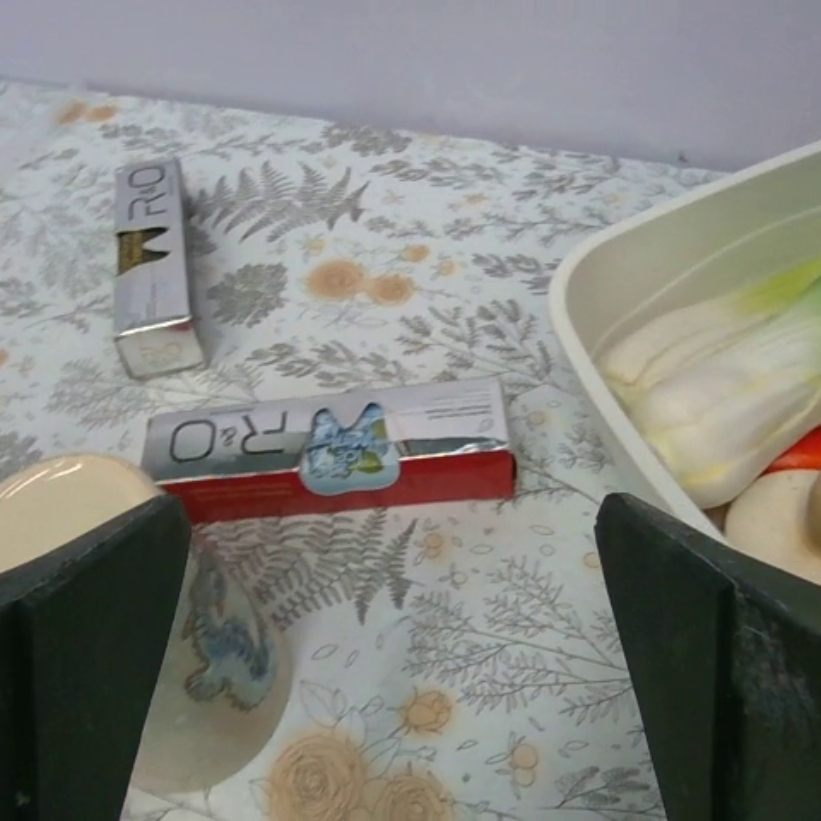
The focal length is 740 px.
(1) If the camera turned away from the beige mushroom at pixel [813, 520] by mistake, from which edge of the view would the beige mushroom at pixel [813, 520] leave, left or right?
Solution: right
(2) For a person standing opposite the camera and facing it, which side of the mug at pixel [224, 683] is the beige mushroom at pixel [813, 520] on from their point of view, left or right?
Solution: left
(3) In a selfie-style mirrored version of this photo, is the mug at pixel [224, 683] on the left side?
Solution: no
